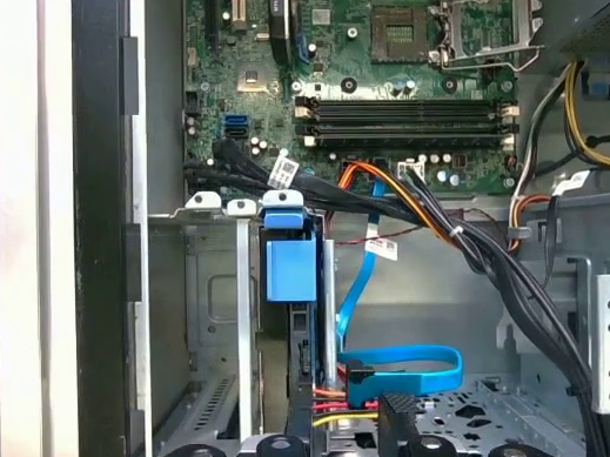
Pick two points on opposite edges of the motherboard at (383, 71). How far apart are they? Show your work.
Actual size ≈ 24.3 cm
Endpoints: (185, 71), (517, 71)
Size in pixels = 517 − 185 = 332 px
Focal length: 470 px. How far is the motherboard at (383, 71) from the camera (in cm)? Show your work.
Distance from the camera = focal length × actual size / size in pixels = 470 × 24.3 / 332 = 34.4 cm
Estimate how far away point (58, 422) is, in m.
0.354
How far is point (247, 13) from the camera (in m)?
0.338
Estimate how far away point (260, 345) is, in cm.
20.4
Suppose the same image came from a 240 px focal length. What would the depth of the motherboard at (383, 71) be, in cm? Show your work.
Distance from the camera = focal length × actual size / size in pixels = 240 × 24.3 / 332 = 17.6 cm
